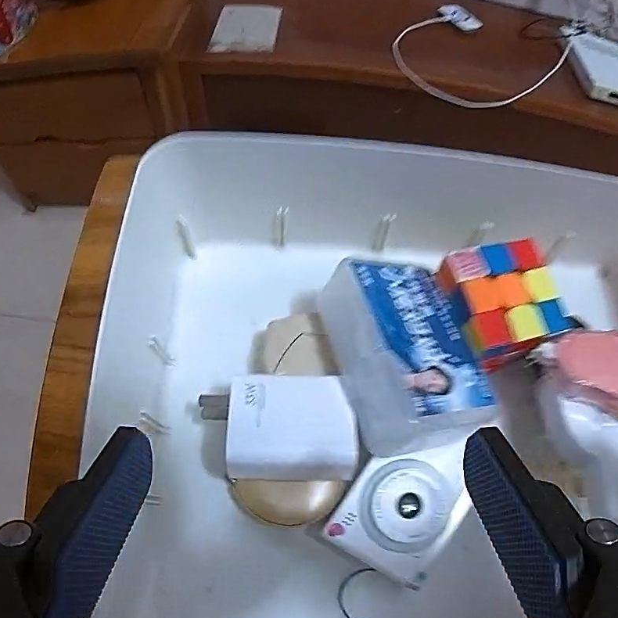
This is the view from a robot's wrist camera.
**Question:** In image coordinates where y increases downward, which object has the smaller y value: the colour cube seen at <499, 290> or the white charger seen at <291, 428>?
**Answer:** The colour cube.

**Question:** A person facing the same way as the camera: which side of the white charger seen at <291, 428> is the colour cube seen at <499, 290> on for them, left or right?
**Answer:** Right.

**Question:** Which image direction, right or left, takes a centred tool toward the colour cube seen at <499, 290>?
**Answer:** Right.

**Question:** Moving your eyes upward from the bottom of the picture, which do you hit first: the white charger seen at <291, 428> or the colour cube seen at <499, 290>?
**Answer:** The white charger.

